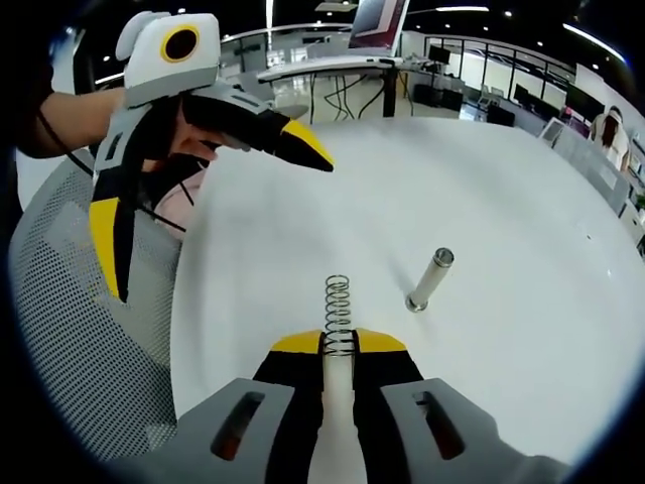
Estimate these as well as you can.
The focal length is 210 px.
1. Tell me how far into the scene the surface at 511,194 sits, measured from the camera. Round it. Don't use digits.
Twenty-four centimetres
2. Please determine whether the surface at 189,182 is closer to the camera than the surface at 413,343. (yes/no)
No
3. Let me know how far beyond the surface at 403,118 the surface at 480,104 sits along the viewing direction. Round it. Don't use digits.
Two hundred eighty-eight centimetres
